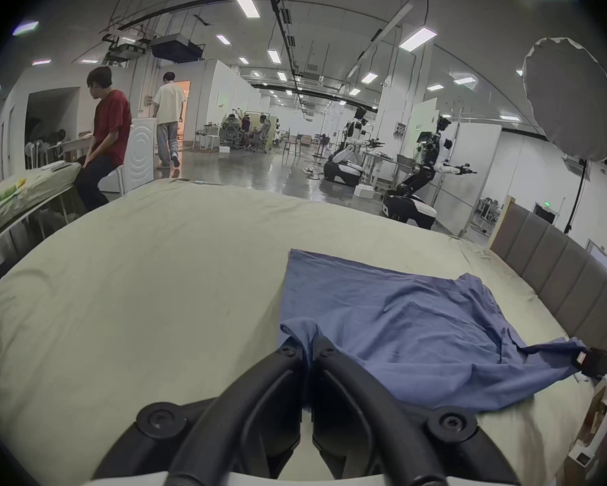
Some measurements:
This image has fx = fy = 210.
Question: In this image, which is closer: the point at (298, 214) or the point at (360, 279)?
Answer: the point at (360, 279)

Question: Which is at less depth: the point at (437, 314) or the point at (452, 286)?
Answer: the point at (437, 314)

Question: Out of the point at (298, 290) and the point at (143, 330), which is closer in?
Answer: the point at (143, 330)

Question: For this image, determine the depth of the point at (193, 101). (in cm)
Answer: 519.0 centimetres

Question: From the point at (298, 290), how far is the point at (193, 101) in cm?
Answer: 776.9 centimetres

